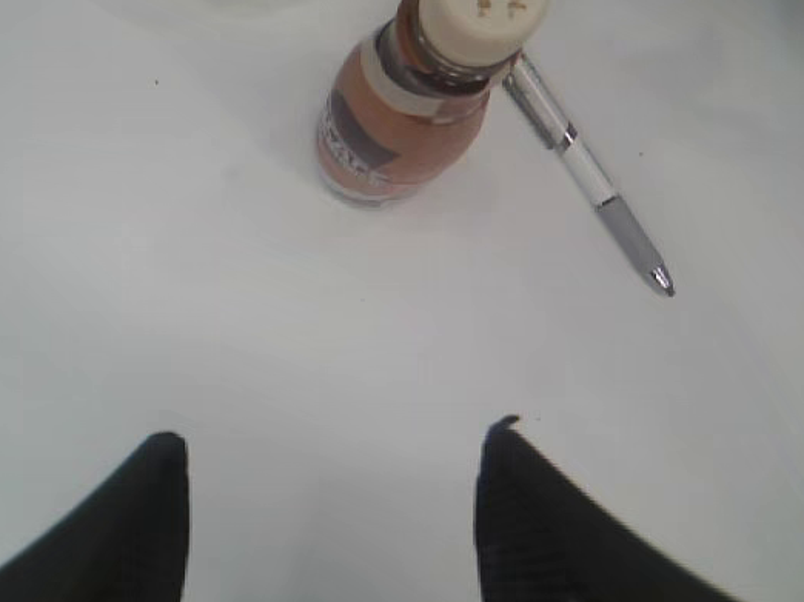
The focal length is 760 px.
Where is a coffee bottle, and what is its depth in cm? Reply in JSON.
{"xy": [419, 88], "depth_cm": 23.1}
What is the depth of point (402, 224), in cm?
35.9
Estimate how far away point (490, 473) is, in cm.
11.0
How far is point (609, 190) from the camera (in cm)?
36.4
